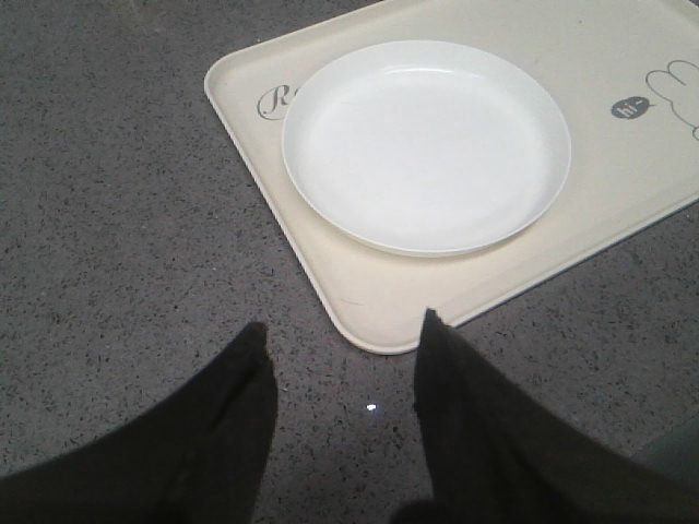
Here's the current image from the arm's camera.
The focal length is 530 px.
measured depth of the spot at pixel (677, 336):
28.5 centimetres
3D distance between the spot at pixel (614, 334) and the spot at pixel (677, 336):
3.2 centimetres
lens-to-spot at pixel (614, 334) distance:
28.6 centimetres
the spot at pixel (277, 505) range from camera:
24.7 centimetres
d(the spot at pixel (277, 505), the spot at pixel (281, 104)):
26.3 centimetres
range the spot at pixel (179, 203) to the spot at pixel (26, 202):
9.9 centimetres
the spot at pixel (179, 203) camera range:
34.4 centimetres
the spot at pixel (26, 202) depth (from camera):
34.9 centimetres
